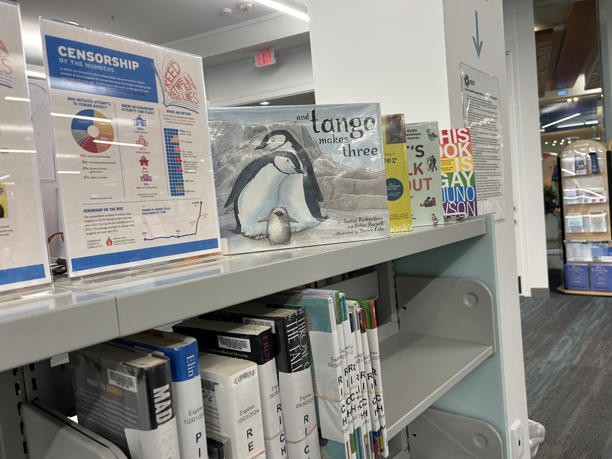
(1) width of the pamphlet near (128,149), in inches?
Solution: 7.8in.
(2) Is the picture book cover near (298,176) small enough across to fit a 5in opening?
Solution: Nope.
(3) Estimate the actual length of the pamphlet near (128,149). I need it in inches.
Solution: 12.0in.
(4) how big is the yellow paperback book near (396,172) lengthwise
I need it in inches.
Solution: 8.5in.
